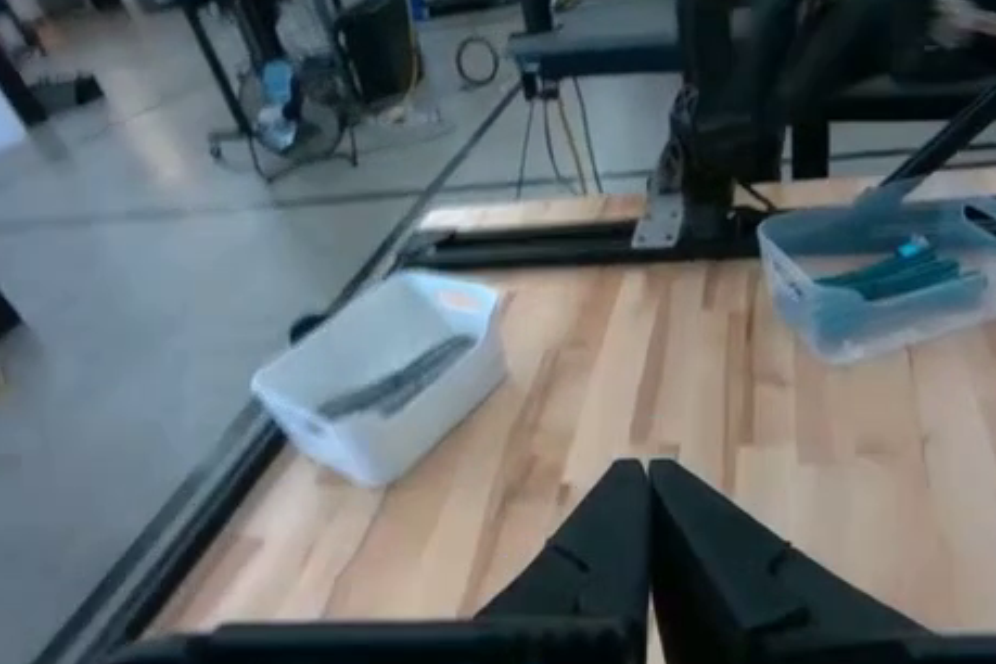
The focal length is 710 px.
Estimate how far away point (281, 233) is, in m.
3.10
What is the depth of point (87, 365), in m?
2.48
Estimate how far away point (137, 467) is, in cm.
197.3
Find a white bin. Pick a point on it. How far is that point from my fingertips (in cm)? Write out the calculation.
Where the fingertips would meet: at (648, 487), depth ~ 11.0 cm
White bin: at (419, 311), depth ~ 70.9 cm
Ahead = object depth - fingertip depth = 70.9 - 11.0 = 59.9 cm
Right of the fingertips ~ -17.5 cm
Down from the fingertips ~ -7.3 cm
Total distance = sqrt(ahead**2 + right**2 + down**2) = sqrt(59.9**2 + (-17.5)**2 + (-7.3)**2) = 62.8 cm
